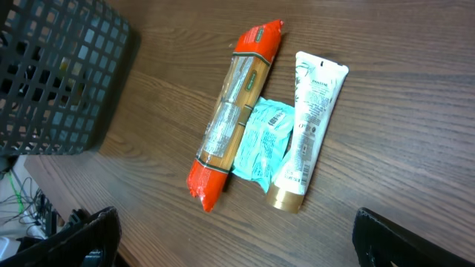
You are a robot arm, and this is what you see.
Query: gripper needs to avoid the teal packet — move left or right?
Result: left
Query: Suppose the white tube doesn't move. Would the gripper need to move left to come in line with it? True or false?
Result: false
Query: Looking at the picture, are the fingertips to the right or to the left of the gold cap located at column 286, row 200?
Result: left
Query: Judging by the image, which way, down or up, should the gold cap located at column 286, row 200 go to reach the white tube?
Result: up
